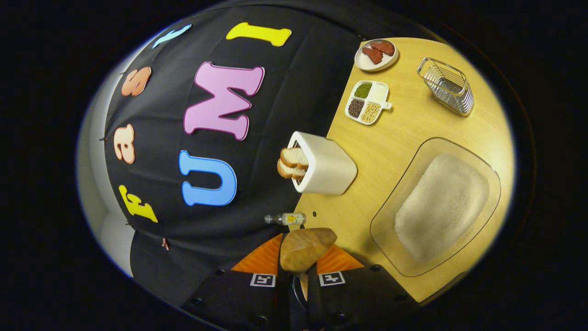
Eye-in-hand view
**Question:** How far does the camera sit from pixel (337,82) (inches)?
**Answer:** 22.6 in

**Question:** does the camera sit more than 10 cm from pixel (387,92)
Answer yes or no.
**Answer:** Yes

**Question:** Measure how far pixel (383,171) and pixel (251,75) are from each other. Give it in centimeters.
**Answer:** 62.2 cm

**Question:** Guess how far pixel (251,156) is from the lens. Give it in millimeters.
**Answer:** 666 mm

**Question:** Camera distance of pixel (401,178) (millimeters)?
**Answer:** 294 mm

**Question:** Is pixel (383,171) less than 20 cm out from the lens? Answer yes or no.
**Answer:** No

